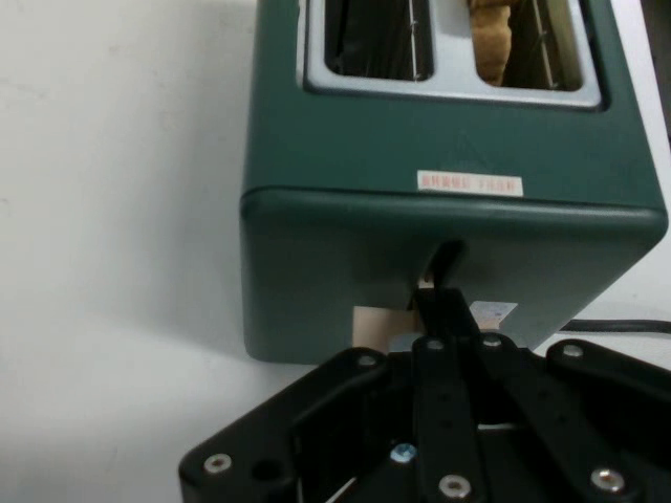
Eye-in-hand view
Point to the green toaster, then give the depth in inches. (x=451, y=221), 7.4 inches
How much farther than pixel (x=374, y=235) is pixel (x=184, y=182) from the camera? Answer in a sentence. The front-to-back separation from pixel (x=374, y=235) back to pixel (x=184, y=182) is 7.3 inches.
